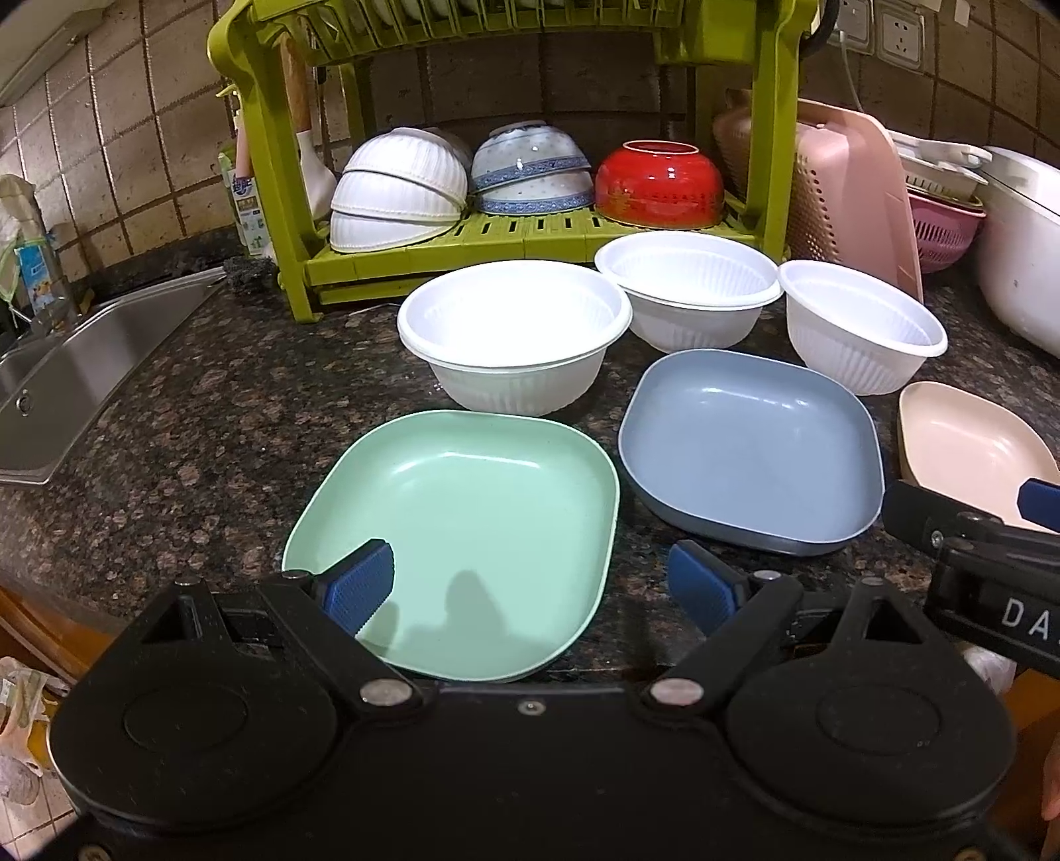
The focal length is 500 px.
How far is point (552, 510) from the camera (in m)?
0.223
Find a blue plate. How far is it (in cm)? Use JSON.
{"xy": [752, 451], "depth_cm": 24.7}
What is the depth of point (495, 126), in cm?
54.6
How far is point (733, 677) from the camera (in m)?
0.061
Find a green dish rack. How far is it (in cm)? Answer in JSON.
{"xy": [530, 239], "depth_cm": 36.7}
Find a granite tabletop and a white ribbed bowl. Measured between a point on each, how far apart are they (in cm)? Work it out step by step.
Granite tabletop: pixel (198, 424), depth ~ 30.7 cm
White ribbed bowl: pixel (513, 341), depth ~ 30.9 cm
Gap across the image ~ 24.3 cm
Depth gap = 30.9 - 30.7 = 0.2 cm
Total distance = sqrt(gap across the image**2 + depth gap**2) = sqrt(24.3**2 + 0.2**2) = 24.3 cm
